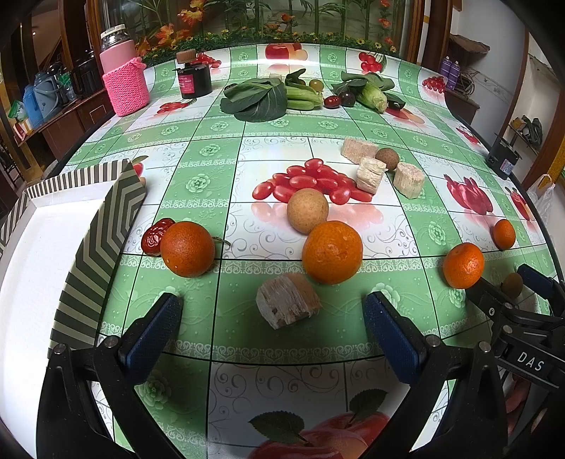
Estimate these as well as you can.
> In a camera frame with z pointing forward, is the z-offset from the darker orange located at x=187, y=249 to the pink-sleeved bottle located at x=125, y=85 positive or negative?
Positive.
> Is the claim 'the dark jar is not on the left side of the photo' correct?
No.
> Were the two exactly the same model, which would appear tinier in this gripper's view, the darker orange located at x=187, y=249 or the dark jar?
The dark jar.
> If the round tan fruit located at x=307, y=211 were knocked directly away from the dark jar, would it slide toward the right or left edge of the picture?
Right.
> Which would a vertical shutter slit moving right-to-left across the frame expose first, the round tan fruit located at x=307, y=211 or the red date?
The round tan fruit.
